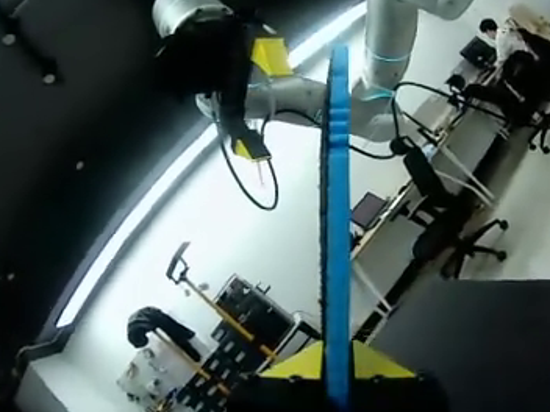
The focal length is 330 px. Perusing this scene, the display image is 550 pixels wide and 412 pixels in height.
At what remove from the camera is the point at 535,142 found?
234.7 centimetres

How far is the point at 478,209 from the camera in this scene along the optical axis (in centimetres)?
272.3

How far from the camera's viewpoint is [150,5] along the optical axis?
7.964 feet

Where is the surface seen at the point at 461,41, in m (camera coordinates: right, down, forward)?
(2.339, -2.253, 3.447)

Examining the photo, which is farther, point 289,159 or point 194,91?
point 289,159

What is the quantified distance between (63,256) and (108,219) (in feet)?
2.42

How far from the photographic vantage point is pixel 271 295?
121.38 inches

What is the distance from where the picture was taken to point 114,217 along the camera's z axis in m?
2.91

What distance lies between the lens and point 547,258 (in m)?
1.34

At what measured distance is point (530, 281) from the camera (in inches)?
15.83

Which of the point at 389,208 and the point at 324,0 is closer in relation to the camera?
the point at 389,208

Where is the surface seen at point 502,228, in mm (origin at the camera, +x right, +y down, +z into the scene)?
(1686, 151, 2038)

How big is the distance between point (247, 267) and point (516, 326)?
2.88 metres

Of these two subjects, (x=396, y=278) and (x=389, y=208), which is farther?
(x=396, y=278)

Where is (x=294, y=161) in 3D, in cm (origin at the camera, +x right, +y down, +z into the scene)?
(19.1, -44.8, 330.0)

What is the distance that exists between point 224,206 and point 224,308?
1.01m

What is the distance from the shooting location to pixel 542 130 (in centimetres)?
207.6

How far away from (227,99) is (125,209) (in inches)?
115.16

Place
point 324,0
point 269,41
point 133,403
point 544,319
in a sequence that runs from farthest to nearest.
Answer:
point 324,0 > point 133,403 > point 544,319 > point 269,41

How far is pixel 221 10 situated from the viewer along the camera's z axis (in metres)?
0.35

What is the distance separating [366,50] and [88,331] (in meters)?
3.83

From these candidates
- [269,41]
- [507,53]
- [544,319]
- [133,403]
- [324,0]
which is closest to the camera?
[269,41]

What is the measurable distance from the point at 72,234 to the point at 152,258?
989 mm
